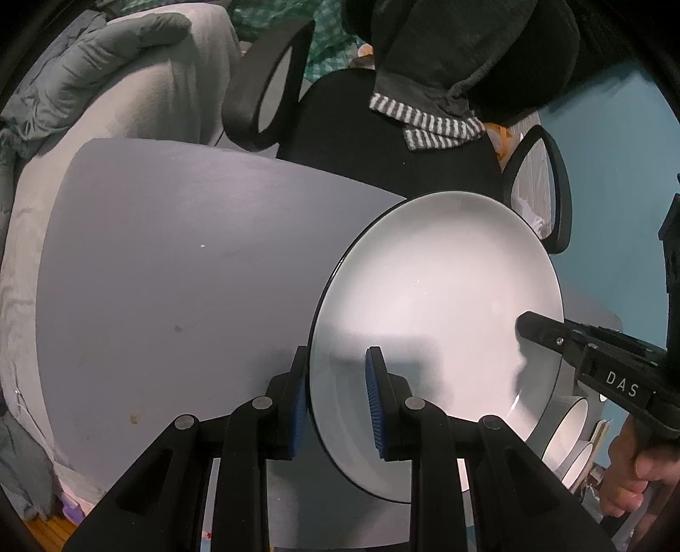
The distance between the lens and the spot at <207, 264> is 6.5 inches.
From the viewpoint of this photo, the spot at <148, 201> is 6.1 inches away.
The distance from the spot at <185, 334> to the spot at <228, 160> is 5.2 inches.
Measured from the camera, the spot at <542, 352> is 5.5 inches away.
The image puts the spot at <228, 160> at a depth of 6.6 inches.
